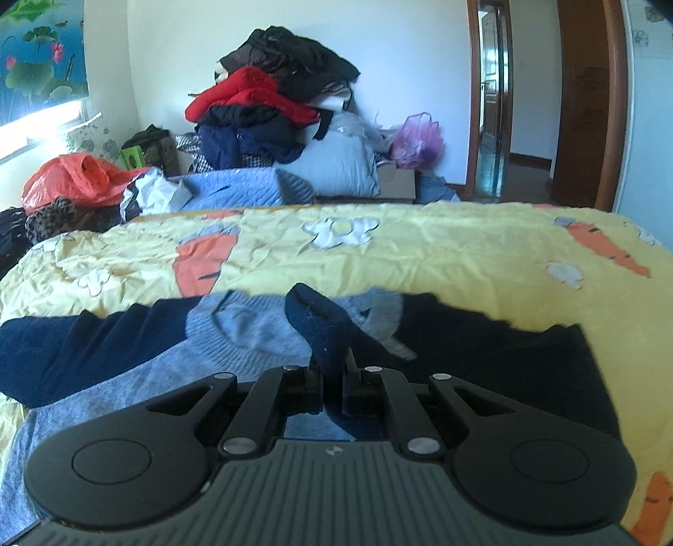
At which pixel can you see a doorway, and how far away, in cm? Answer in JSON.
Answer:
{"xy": [496, 97], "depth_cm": 303.4}

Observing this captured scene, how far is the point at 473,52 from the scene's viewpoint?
1.49 meters

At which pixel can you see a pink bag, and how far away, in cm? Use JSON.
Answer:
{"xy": [419, 141], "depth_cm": 164.4}

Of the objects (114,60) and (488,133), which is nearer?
(114,60)

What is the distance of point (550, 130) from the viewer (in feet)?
9.15

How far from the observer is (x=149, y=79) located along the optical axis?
193.1 centimetres

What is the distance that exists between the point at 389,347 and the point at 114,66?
9.937 feet

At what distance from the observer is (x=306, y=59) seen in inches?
57.26

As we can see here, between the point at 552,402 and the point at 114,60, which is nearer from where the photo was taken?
the point at 552,402

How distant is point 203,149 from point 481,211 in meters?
1.34

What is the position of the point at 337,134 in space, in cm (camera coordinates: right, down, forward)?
(2.8, -77.4, 154.1)

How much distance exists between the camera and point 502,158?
127.32 inches

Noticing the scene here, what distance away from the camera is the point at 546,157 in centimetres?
299.8

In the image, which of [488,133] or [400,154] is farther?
[488,133]

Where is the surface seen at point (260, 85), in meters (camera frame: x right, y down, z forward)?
(-0.349, -0.959, 1.297)

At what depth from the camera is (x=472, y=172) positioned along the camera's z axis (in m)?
1.98

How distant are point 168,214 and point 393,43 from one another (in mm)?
1878

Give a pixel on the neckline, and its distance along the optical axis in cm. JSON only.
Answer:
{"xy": [240, 328], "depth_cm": 27.8}

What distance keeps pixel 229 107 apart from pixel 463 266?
1.42 meters

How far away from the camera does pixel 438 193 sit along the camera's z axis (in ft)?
6.21
